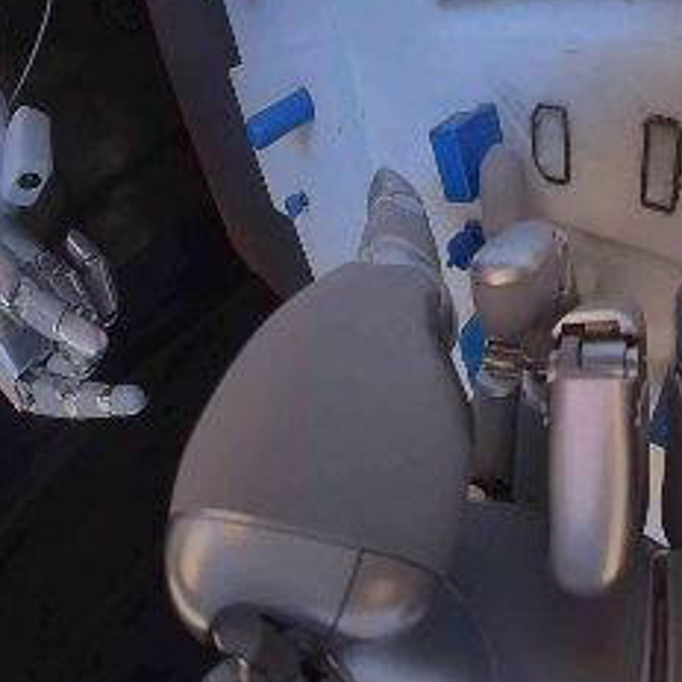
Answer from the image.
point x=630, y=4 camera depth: 7 cm
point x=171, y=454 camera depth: 81 cm
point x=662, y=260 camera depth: 10 cm
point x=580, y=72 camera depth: 9 cm
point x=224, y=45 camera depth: 31 cm
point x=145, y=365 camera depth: 101 cm
